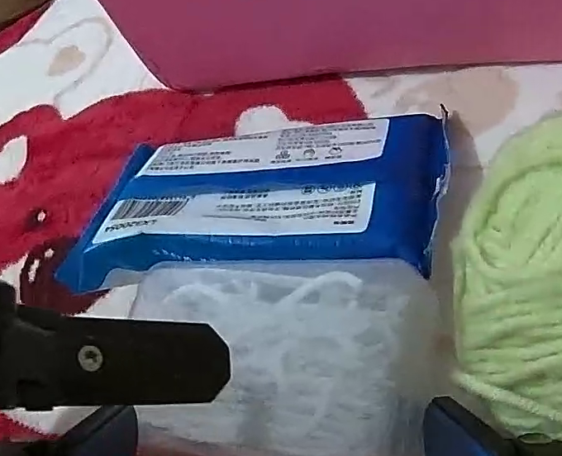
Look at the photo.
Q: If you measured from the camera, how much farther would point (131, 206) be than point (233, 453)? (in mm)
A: Around 57 mm, I think.
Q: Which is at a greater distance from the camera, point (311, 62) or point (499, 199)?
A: Point (311, 62) is the more distant one.
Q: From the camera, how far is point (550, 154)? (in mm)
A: Estimated at 106 mm.
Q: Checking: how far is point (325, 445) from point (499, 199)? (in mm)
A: It comes to 70 mm.
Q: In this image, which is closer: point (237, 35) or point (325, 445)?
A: Closer: point (325, 445)
